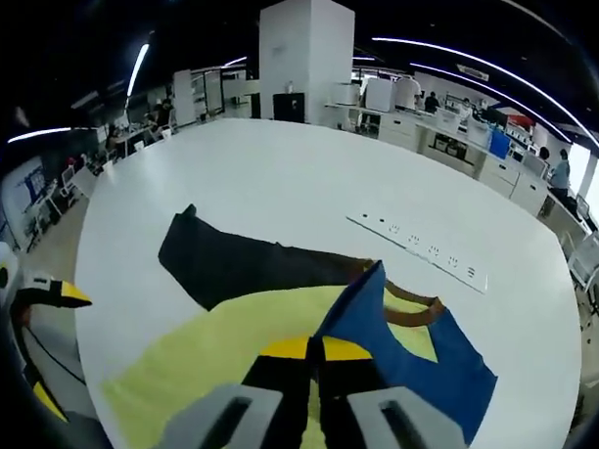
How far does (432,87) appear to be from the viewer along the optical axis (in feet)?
13.448

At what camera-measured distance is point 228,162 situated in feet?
2.060

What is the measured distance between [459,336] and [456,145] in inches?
184.72

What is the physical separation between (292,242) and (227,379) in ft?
0.740

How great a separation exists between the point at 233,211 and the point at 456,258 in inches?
17.31

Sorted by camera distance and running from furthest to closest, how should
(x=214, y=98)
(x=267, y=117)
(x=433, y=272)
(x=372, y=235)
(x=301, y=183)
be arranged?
(x=214, y=98) → (x=267, y=117) → (x=301, y=183) → (x=372, y=235) → (x=433, y=272)

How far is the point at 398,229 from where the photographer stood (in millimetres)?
353

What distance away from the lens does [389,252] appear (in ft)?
1.015

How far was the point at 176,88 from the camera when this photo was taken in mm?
4275

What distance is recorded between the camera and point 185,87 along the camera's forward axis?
4.442 meters

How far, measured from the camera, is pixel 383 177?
1.725ft

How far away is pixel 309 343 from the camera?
0.312 ft

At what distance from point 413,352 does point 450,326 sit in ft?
0.236

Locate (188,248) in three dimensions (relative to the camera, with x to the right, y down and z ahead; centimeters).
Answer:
(-18.9, 3.8, 31.3)

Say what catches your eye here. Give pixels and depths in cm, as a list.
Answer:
- white power strip (418, 246): 31.6 cm
- blue garment (432, 368): 15.5 cm

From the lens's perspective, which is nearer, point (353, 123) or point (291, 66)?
point (291, 66)

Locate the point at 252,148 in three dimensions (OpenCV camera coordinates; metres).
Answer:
(-0.183, -0.294, 0.740)

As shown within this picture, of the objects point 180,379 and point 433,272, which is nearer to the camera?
point 180,379
